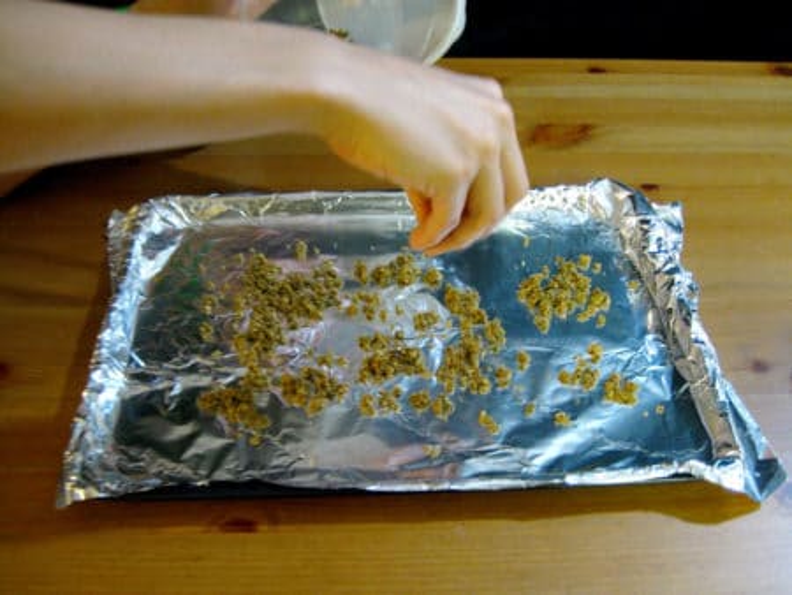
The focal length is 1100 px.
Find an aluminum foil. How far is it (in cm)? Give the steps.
Position in the image: (412, 444)
Edges: (95, 354), (713, 359)
Size in pixels = sqrt((713 - 95)^2 + (359 - 354)^2) = 618 px
True size ≈ 37.0 cm
Depth = focal length * true size / size in pixels = 1100 * 37.0 / 618 = 65.9 cm
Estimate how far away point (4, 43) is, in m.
0.456
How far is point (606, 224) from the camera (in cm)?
76.4
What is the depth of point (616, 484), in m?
0.609
